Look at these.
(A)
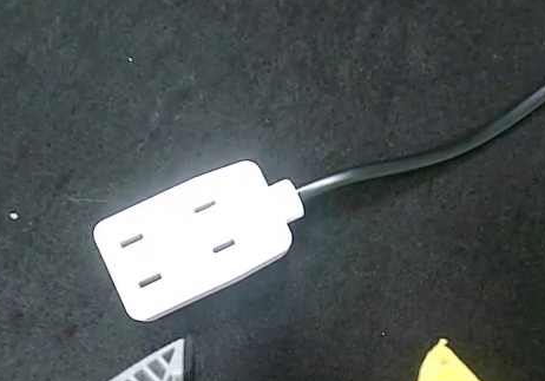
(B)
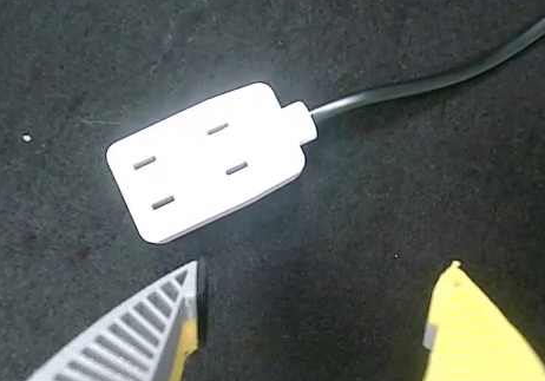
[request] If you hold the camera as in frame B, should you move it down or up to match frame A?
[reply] up
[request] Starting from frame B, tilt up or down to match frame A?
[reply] up
